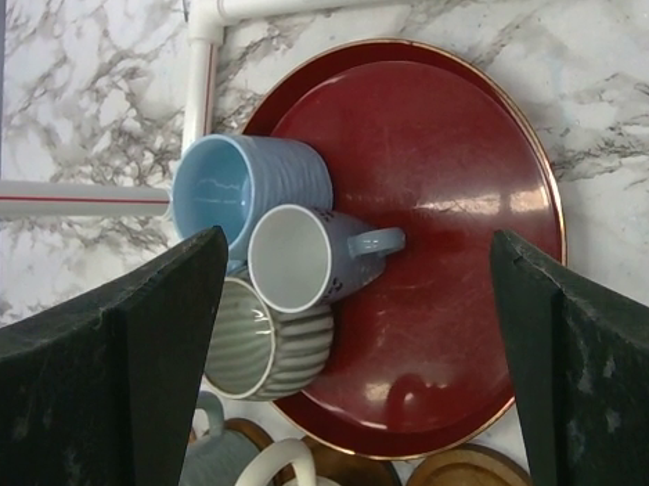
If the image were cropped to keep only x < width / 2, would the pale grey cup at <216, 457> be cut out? no
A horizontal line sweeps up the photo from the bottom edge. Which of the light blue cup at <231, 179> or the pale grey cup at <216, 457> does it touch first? the pale grey cup
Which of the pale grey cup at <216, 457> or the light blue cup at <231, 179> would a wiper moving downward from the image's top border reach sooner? the light blue cup
